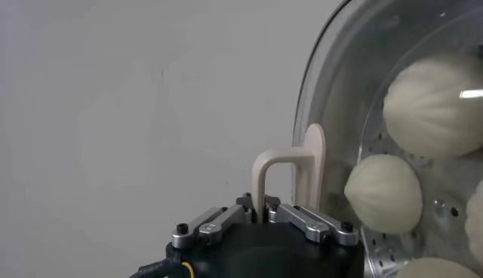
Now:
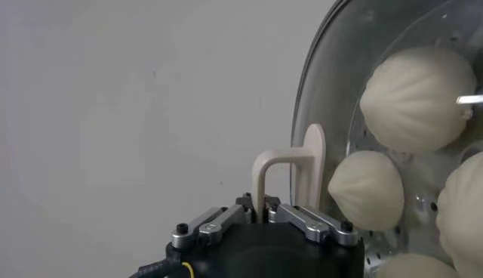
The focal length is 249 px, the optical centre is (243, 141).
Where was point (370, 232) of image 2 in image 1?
[383, 234]
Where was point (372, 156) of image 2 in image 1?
[389, 160]
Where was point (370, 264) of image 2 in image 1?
[382, 267]
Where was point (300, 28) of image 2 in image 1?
[311, 28]
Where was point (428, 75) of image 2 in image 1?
[458, 82]
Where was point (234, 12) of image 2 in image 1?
[245, 10]
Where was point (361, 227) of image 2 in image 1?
[375, 229]
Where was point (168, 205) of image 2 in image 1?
[172, 202]
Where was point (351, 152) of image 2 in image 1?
[365, 155]
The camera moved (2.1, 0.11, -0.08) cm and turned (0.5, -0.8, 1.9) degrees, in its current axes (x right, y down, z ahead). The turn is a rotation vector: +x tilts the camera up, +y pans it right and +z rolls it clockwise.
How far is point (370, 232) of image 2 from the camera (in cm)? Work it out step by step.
Same point in image 1: (383, 234)
Lens distortion: small
Without the rotation = (383, 234) rotated by (-0.5, 0.8, -1.9) degrees = (391, 232)
Shift in x = 391 - 370 = 21 px
Pixels from centre = 391 - 243 = 148 px
Depth = (focal length * move right - pixels from centre * move ahead) / shift = (249 * 2.1 - 148 * (-0.08)) / 21 = (522.9 - (-11.84)) / 21 = 534.74 / 21 = 25.5 cm
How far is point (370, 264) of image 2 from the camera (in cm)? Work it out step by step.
Same point in image 1: (382, 267)
Lens distortion: small
Without the rotation = (382, 267) rotated by (-0.5, 0.8, -1.9) degrees = (391, 266)
Shift in x = 391 - 370 = 21 px
Pixels from centre = 391 - 243 = 148 px
Depth = (focal length * move right - pixels from centre * move ahead) / shift = (249 * 2.1 - 148 * (-0.08)) / 21 = (522.9 - (-11.84)) / 21 = 534.74 / 21 = 25.5 cm
